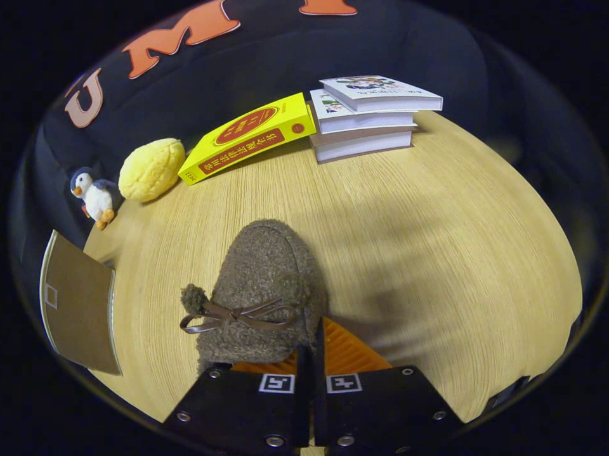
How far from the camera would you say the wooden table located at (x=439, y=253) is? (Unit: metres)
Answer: 0.18 m
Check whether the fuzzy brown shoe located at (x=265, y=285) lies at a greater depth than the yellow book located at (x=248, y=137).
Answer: No
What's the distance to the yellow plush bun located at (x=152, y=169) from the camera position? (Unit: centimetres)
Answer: 31 cm
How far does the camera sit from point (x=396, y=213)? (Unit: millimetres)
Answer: 216 mm
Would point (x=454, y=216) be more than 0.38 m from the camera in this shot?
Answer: No
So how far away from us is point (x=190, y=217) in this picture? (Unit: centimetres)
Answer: 30 cm
